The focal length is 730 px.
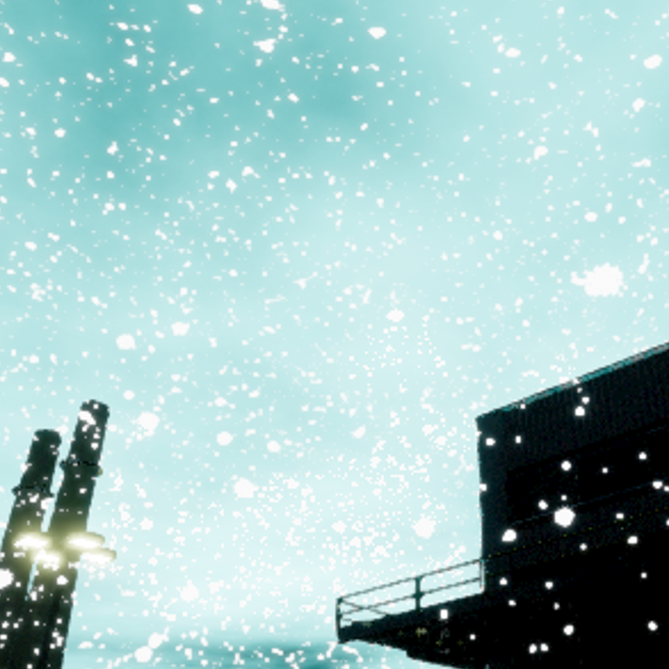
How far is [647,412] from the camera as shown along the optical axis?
774 inches

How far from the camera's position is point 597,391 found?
2130 centimetres

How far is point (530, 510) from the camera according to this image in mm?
21163

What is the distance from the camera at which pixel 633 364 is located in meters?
20.8

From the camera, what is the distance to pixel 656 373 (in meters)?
20.1

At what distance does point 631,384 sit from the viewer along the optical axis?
20.5 m

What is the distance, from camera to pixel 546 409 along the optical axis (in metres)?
22.4

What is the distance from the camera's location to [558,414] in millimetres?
21975
